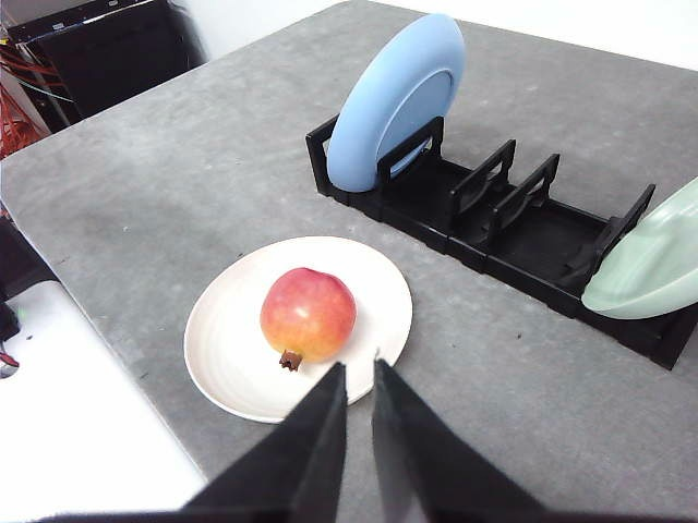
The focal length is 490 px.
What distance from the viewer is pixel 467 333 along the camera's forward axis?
430 mm

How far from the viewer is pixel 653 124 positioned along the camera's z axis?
60.7 centimetres

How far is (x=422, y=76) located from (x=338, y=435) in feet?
1.353

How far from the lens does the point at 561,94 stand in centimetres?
68.4

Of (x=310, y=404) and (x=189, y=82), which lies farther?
(x=189, y=82)

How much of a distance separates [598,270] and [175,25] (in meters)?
1.633

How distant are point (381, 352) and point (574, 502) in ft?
0.570

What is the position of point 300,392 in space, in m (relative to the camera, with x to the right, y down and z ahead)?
(-0.047, 0.108, 0.401)

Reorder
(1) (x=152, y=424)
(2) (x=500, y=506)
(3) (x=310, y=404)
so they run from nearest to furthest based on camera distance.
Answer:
(2) (x=500, y=506)
(3) (x=310, y=404)
(1) (x=152, y=424)

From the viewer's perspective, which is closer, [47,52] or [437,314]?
[437,314]

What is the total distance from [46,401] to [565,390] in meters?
0.439

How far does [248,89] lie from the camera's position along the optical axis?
2.688ft

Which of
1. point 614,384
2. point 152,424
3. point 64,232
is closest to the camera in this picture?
point 614,384

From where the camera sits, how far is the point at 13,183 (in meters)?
0.700

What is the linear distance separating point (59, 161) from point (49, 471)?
19.64 inches

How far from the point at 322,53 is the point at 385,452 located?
35.21 inches

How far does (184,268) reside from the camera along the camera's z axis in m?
0.534

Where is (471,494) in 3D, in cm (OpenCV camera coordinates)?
(1.6, 3.3, 6.9)

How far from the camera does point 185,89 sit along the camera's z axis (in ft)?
2.784

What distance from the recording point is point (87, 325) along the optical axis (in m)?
0.499

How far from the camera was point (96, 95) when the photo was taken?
1562 mm

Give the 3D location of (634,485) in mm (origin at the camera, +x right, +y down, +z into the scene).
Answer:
(184, 150, 329)

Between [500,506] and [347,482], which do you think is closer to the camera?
[500,506]
